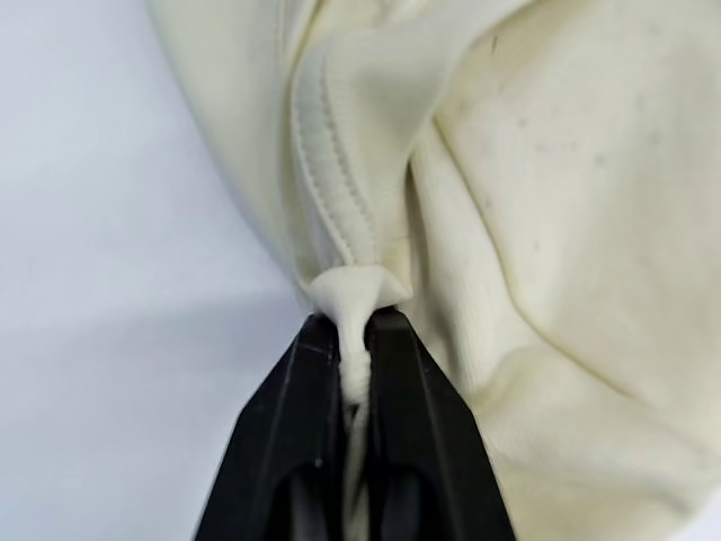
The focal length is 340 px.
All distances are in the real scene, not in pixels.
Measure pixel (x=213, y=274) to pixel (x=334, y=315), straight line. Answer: Around 2.1 inches.
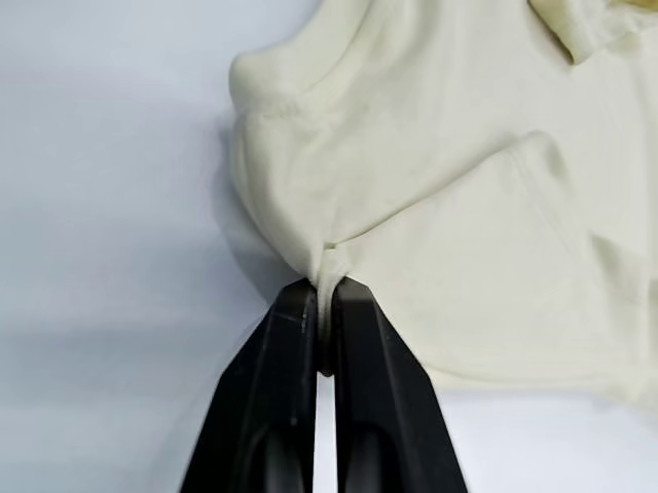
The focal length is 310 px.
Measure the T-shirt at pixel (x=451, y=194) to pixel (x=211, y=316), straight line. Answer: Around 3.8 inches.
